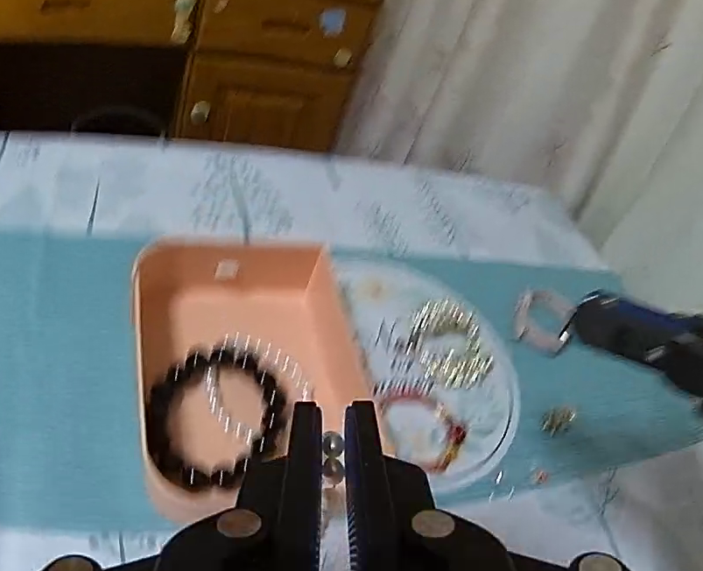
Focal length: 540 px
I need to know which is nearer the camera, the spot at pixel x=491, y=125 or the spot at pixel x=642, y=309.
the spot at pixel x=642, y=309
Need to know the nearer one: the spot at pixel x=355, y=328 or the spot at pixel x=692, y=285.
the spot at pixel x=355, y=328
Measure the straight-line distance from the spot at pixel x=298, y=316 to the spot at pixel x=692, y=285. Round it. Write numbers in words.
sixteen inches
How far back from the lens is the spot at pixel x=298, y=316? Round it. Write numbers in words.
fifteen inches
Let me know the depth of the spot at pixel x=345, y=190. Round it. Write numbers in words.
twenty-one inches
For this image, is the spot at pixel x=319, y=59 less than 20 inches away from the camera?
no
Distance from the spot at pixel x=642, y=309 to the spot at pixel x=491, y=125? Round it. Write numbers in words.
twenty-six inches
